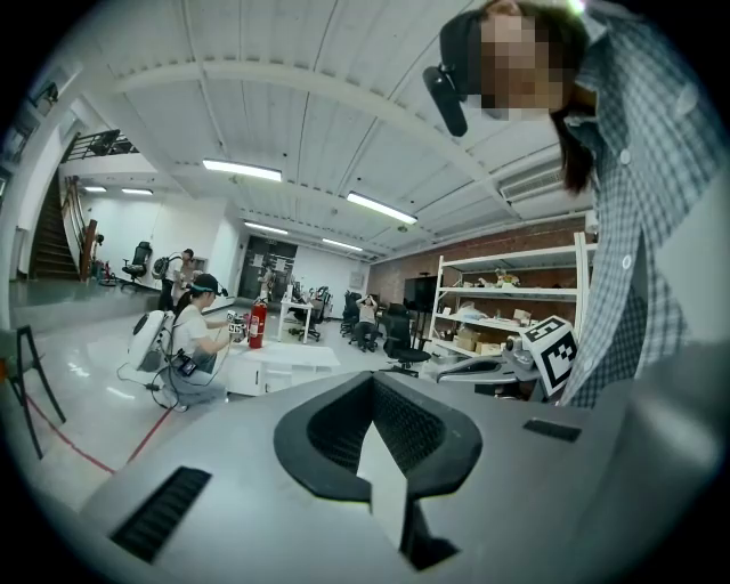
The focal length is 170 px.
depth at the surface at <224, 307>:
159.4 inches
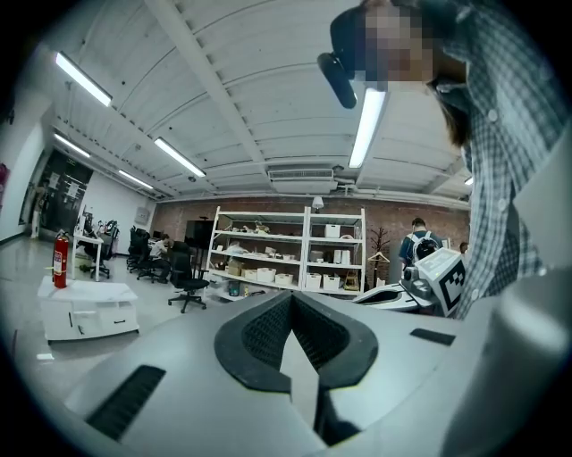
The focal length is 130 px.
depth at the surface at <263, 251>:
117.6 inches
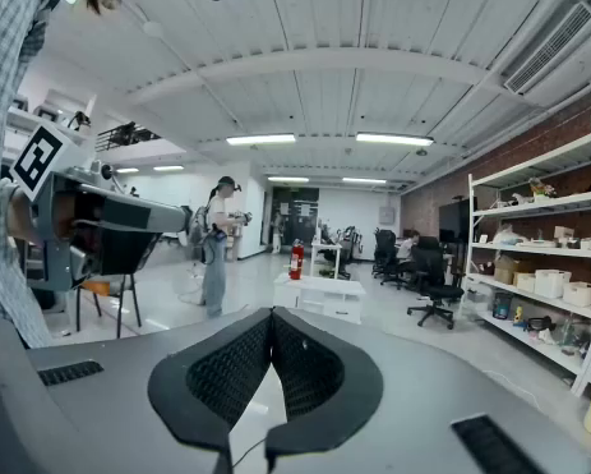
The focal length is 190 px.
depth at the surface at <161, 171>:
195.6 inches
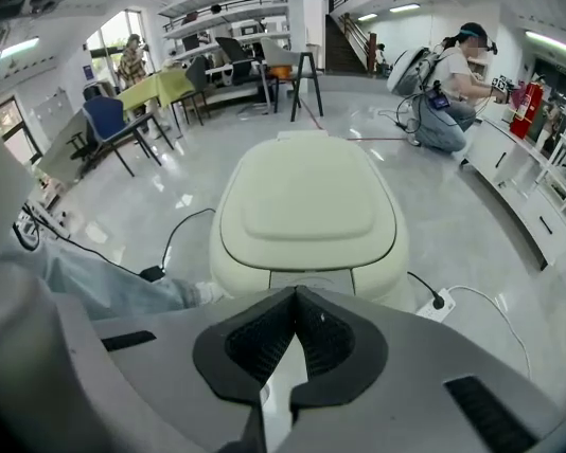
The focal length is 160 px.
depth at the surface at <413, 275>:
17.6 inches
